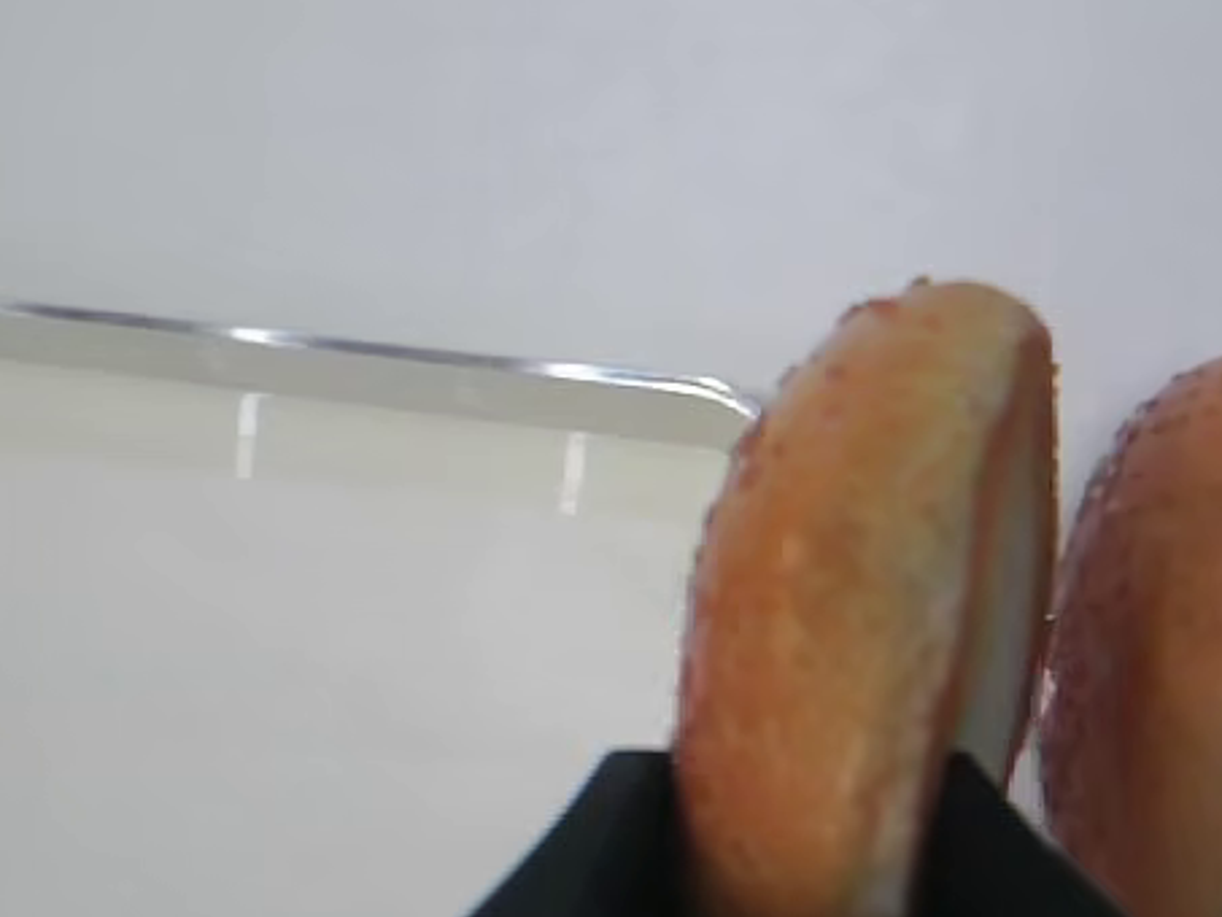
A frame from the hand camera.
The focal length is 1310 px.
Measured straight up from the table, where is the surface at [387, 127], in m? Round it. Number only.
0.00
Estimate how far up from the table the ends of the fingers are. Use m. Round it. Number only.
0.14
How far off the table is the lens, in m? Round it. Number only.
0.27
